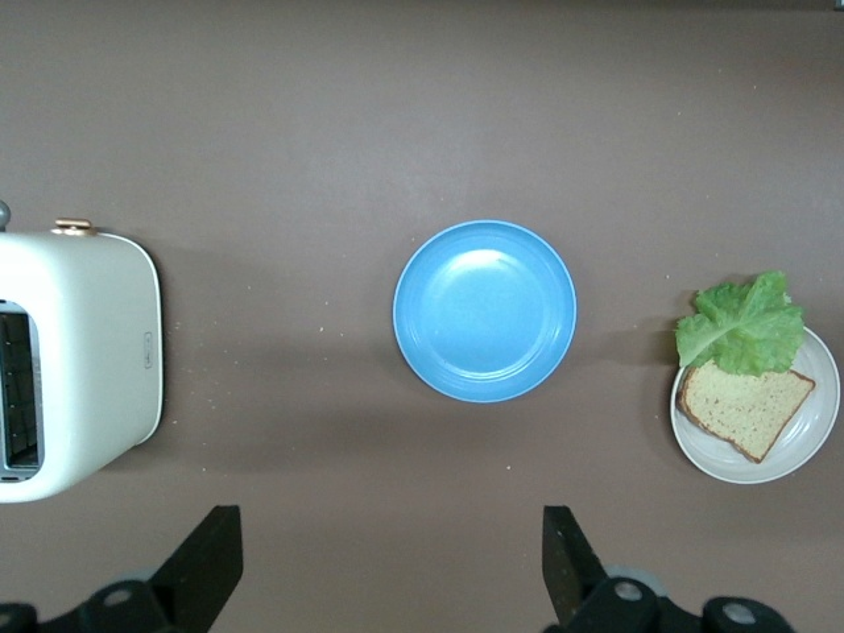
<question>Which way, right or left, should the toaster be shifted to be centred horizontally in the image?</question>
<answer>right</answer>
<question>In the photo, is the toaster right or left of the blue plate near (484, 303)?</question>
<answer>left</answer>
